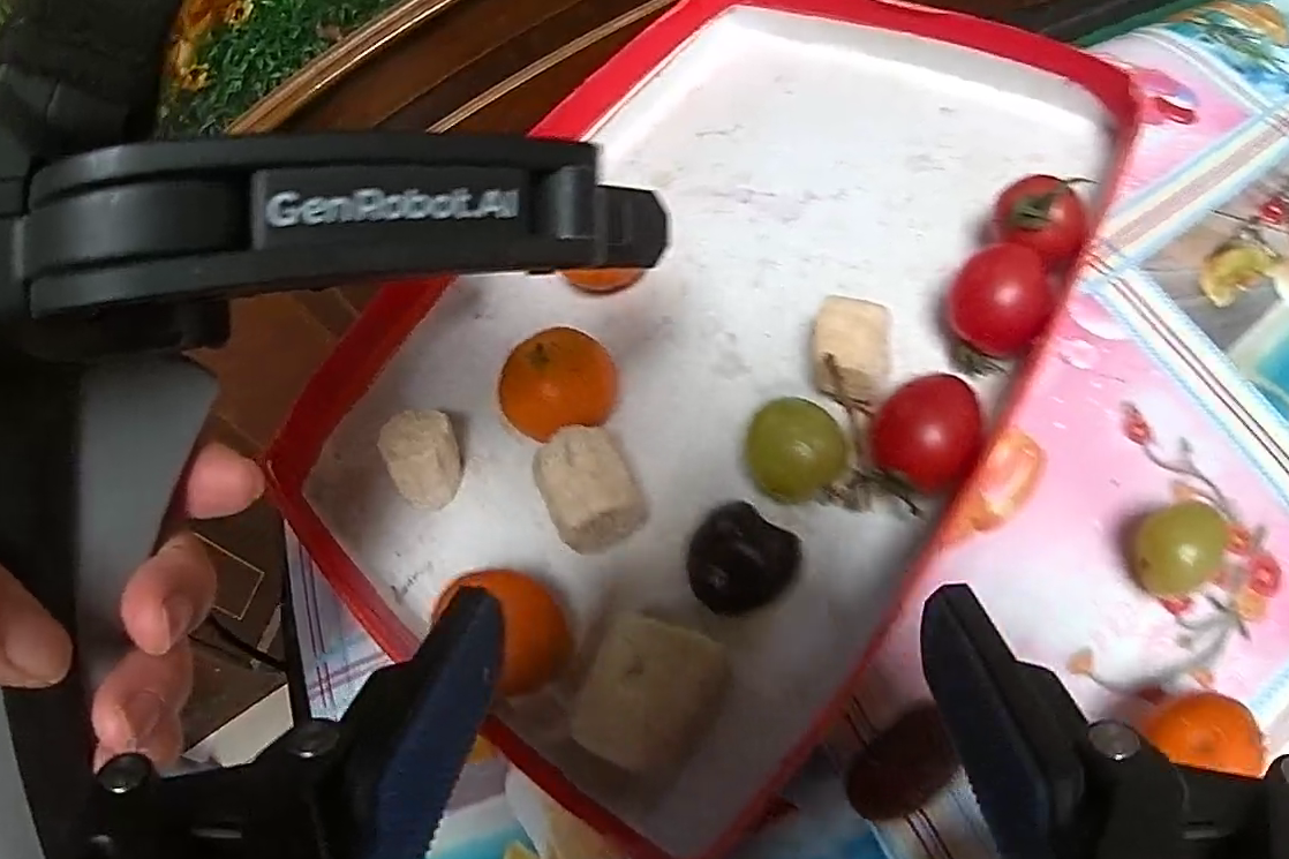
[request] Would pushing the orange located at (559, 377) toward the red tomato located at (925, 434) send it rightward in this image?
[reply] yes
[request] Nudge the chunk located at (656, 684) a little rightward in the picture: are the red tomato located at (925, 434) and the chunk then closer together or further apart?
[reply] closer together
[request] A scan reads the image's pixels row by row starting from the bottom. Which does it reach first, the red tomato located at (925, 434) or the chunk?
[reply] the chunk
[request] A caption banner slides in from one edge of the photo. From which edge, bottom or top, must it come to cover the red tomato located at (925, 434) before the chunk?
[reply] top
